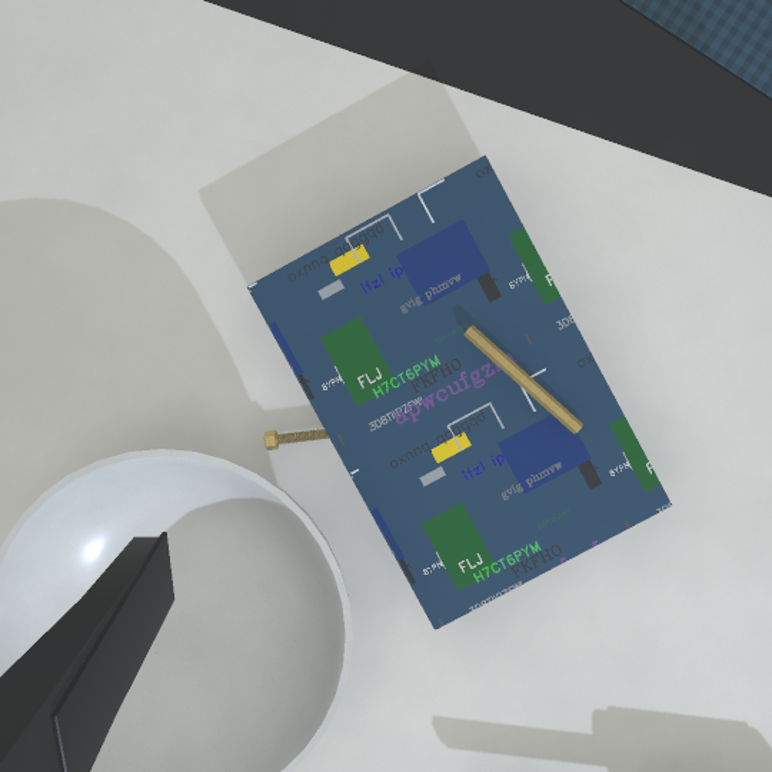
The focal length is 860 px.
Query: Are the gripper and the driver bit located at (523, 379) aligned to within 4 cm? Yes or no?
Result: no
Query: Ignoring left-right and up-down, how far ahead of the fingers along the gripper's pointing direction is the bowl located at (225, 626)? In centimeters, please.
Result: about 22.6 cm
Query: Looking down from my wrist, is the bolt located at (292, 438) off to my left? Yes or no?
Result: yes
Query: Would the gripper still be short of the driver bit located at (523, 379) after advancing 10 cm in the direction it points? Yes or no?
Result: yes
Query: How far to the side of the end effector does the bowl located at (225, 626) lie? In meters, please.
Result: 0.109 m to the left
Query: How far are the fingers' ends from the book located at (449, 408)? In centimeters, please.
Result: about 24.9 cm
